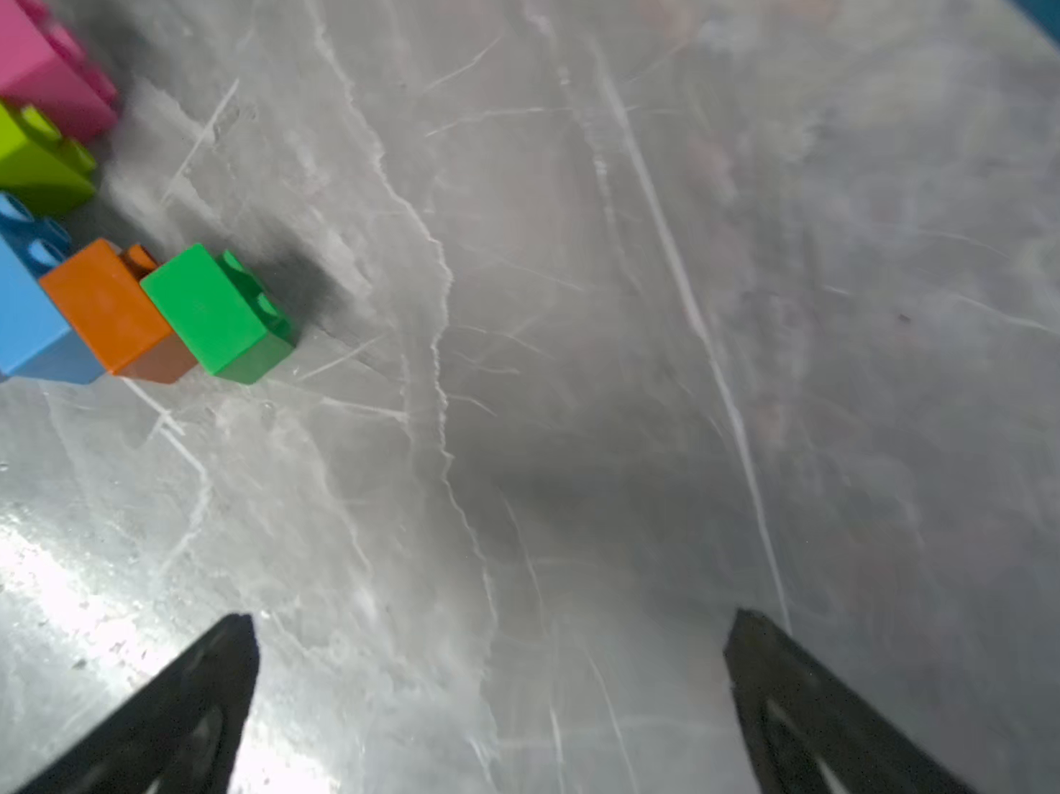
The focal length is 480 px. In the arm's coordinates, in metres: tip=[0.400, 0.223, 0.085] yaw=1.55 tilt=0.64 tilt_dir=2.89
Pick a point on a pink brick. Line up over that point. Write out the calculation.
Pink brick: pixel (13, 44)
Where the gripper would land: (446, 556)
Offset right in the image ≈ -0.129 m
Offset up in the image ≈ 0.139 m
Image right, in the arm's axes = (cos(yaw), sin(yaw)) = (cos(1.55), sin(1.55)) = (0.021, 1.000)
Image up, in the arm's axes = (-sin(yaw), cos(yaw)) = (-1.000, 0.021)
Move = offset right · image right + offset up · image up = -0.129 · (0.021, 1.000) + 0.139 · (-1.000, 0.021) = (-0.142, -0.126) m
Goal = tip + move = (0.400, 0.223) + (-0.142, -0.126) = (0.258, 0.097) m
Distance to move = √((-0.142)² + (-0.126)²) = 0.190 m
Lined up before moving (within 0.02 m)? 0.190 ≥ 0.02, so no
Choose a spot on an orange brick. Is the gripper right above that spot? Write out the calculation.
Orange brick: pixel (106, 310)
Where the gripper would land: (446, 556)
Offset right in the image ≈ -0.097 m
Offset up in the image ≈ 0.069 m
Image right, in the arm's axes = (cos(yaw), sin(yaw)) = (cos(1.55), sin(1.55)) = (0.021, 1.000)
Image up, in the arm's axes = (-sin(yaw), cos(yaw)) = (-1.000, 0.021)
Move = offset right · image right + offset up · image up = -0.097 · (0.021, 1.000) + 0.069 · (-1.000, 0.021) = (-0.071, -0.096) m
Goal = tip + move = (0.400, 0.223) + (-0.071, -0.096) = (0.329, 0.127) m
Distance to move = √((-0.071)² + (-0.096)²) = 0.119 m
Lined up (within 0.02 m)? 0.119 ≥ 0.02, so no
